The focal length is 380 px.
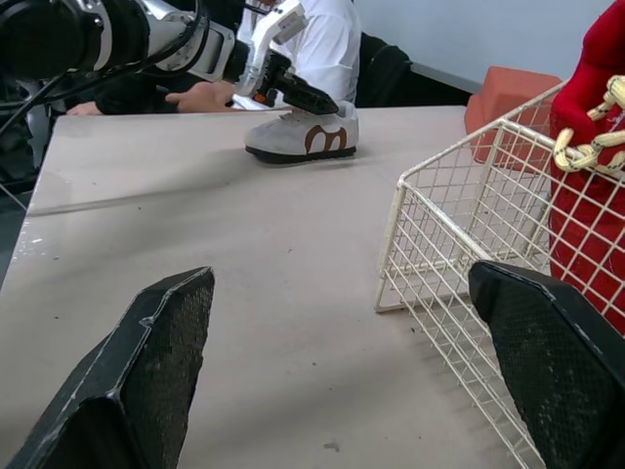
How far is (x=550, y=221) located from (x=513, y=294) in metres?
0.150

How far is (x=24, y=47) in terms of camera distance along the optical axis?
25.1 cm

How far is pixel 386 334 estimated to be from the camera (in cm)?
26.4

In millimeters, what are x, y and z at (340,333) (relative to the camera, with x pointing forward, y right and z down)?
(262, 20, 65)

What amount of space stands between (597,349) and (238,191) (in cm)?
37.6

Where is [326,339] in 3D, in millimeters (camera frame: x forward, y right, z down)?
(256, 10, 68)

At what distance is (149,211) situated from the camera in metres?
0.365

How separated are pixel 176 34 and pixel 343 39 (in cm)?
56.2

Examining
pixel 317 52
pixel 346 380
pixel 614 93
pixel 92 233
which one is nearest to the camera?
pixel 614 93

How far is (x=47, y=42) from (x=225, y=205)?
18.6 cm

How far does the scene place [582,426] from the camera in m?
0.063

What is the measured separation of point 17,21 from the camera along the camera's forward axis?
0.789ft

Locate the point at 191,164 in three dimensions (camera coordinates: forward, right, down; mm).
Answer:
(452, -142, -87)

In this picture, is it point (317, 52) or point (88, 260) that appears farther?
point (317, 52)

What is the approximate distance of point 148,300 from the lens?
7.3 centimetres

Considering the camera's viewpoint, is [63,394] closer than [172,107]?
Yes

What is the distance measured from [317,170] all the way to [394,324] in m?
0.248

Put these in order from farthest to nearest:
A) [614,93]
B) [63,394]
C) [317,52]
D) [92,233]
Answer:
[317,52]
[92,233]
[614,93]
[63,394]

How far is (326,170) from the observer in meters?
0.469

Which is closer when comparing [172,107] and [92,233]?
[92,233]

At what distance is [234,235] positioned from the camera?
0.343 metres

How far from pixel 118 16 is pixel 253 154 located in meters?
0.217

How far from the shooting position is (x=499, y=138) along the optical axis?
22.5 cm
